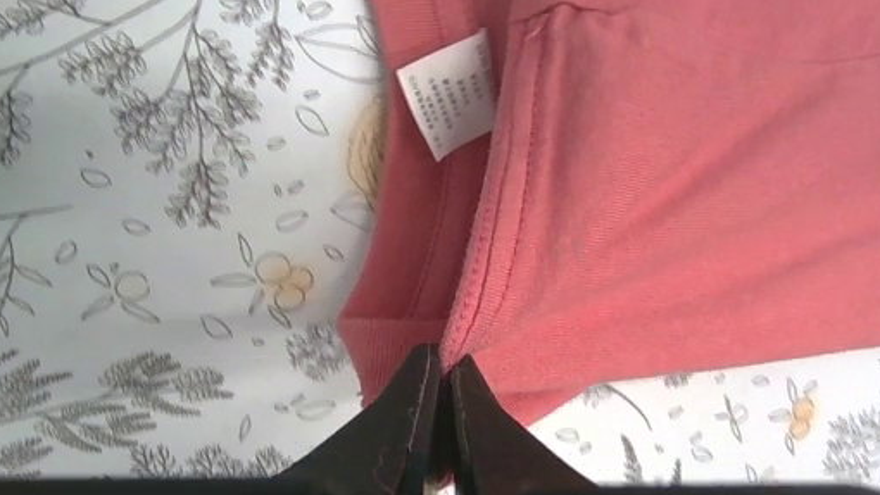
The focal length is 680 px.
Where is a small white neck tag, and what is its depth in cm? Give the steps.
Pixel: (447, 87)
Opposite edges: (438, 50), (479, 137)
Apparent span = √((479 - 438)² + (137 - 50)²) = 96 px
True span ≈ 2.3 cm
Distance from the camera = focal length · true span / apparent span = 680 · 2.3 / 96 = 16.3 cm
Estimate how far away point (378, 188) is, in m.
0.192
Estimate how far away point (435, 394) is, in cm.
11.4
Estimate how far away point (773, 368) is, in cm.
25.6
